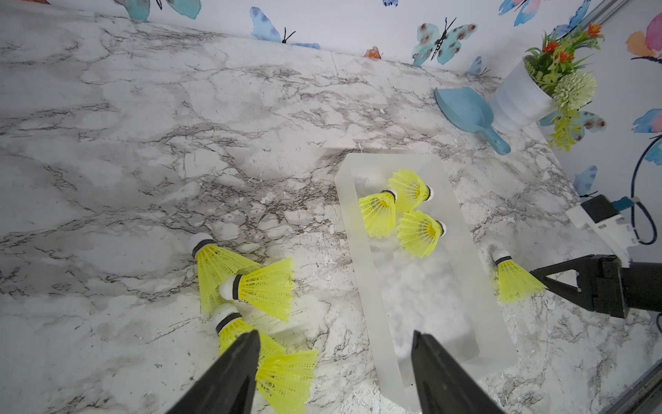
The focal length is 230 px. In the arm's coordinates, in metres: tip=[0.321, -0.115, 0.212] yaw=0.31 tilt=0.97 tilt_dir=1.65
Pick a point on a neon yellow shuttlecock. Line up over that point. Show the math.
Neon yellow shuttlecock: at (421, 230)
Going straight down, the gripper lands at: (279, 337)
Error right in the picture ~ 0.189 m
Error up in the picture ~ 0.130 m
Picture right, in the arm's axes = (cos(yaw), sin(yaw)) = (cos(0.31), sin(0.31)) = (0.952, 0.305)
Picture up, in the arm's axes = (-sin(yaw), cos(yaw)) = (-0.305, 0.952)
Move = error right * picture right + error up * picture up = 0.189 * (0.952, 0.305) + 0.130 * (-0.305, 0.952) = (0.140, 0.181) m
New position = tip + move = (0.321, -0.115) + (0.140, 0.181) = (0.461, 0.066) m
Length of the move = sqrt(0.140**2 + 0.181**2) = 0.229 m
Already lined up (within 0.02 m)? 0.229 >= 0.02, so no
